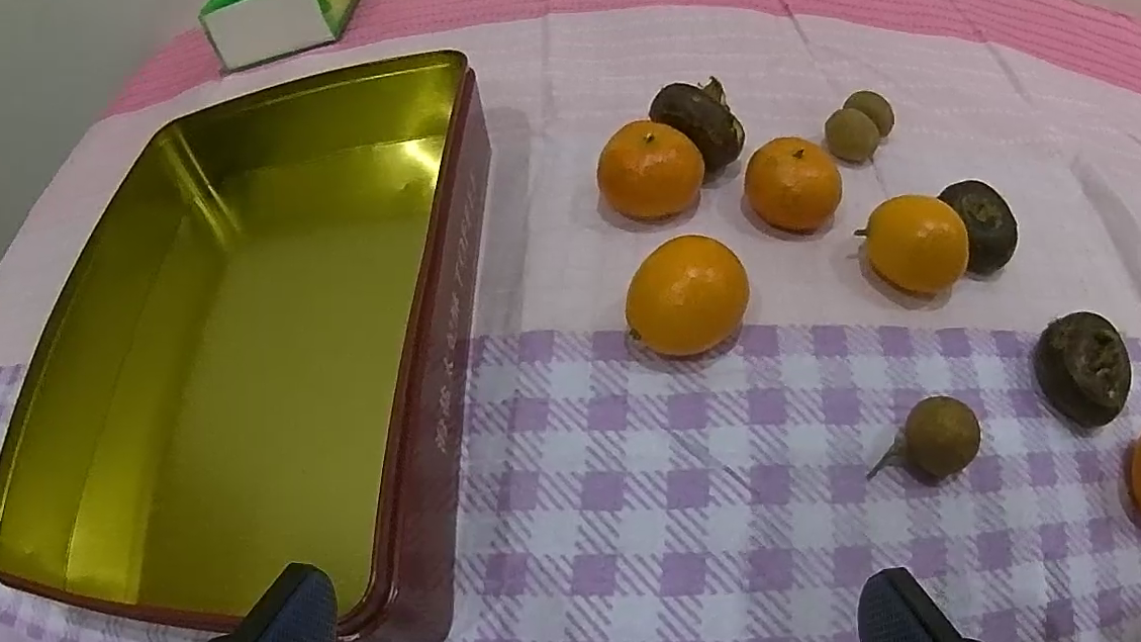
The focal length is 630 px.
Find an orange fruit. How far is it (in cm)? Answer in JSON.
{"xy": [690, 290], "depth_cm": 18.7}
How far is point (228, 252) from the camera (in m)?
0.252
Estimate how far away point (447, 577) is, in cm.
17.0
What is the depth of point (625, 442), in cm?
19.5
